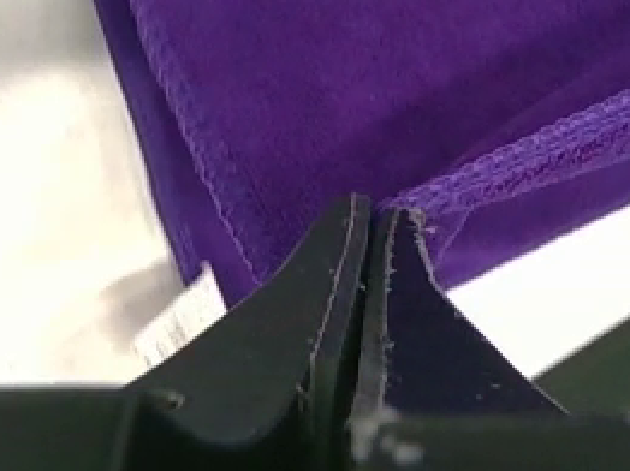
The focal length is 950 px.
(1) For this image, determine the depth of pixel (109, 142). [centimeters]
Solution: 23.4 cm
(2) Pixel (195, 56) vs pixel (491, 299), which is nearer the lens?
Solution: pixel (195, 56)
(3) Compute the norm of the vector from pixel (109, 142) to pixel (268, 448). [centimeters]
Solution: 19.5 cm
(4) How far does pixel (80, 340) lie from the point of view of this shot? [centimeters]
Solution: 25.2 cm
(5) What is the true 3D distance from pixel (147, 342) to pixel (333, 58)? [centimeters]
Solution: 9.1 cm
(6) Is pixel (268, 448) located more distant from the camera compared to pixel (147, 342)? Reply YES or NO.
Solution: NO
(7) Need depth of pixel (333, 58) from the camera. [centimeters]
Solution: 23.1 cm
